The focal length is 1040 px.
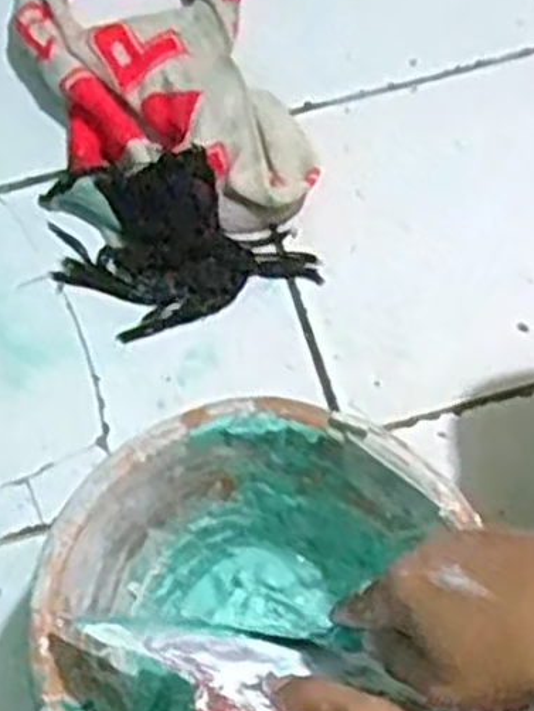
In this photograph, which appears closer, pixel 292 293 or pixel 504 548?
pixel 504 548

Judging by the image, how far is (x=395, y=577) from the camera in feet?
1.416

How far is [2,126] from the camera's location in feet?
3.012

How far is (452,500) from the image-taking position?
568mm

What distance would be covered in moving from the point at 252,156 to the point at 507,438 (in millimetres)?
297

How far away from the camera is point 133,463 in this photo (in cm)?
59.6

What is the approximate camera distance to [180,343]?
81.6 cm

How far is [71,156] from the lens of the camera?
896 mm

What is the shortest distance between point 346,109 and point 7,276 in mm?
319

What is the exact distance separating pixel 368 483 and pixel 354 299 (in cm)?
24.6

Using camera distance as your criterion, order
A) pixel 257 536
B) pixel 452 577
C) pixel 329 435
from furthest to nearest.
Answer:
pixel 257 536, pixel 329 435, pixel 452 577

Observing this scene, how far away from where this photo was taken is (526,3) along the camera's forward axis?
0.944 m

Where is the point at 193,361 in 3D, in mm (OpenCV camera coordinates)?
(-57, 5, 809)

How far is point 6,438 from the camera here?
2.594ft

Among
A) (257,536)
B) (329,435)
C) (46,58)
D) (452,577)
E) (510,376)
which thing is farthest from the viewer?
(46,58)

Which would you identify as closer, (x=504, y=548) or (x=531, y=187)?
(x=504, y=548)

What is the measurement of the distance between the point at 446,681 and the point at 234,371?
16.81 inches

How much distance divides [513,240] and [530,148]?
8.6 centimetres

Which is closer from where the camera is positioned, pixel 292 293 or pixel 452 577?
pixel 452 577

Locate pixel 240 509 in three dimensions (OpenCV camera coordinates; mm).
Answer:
(-17, 99, 667)

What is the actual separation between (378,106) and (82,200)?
0.266 meters

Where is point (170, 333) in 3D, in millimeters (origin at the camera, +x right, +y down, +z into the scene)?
(-76, -17, 820)

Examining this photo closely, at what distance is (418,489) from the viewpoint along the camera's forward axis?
576 mm
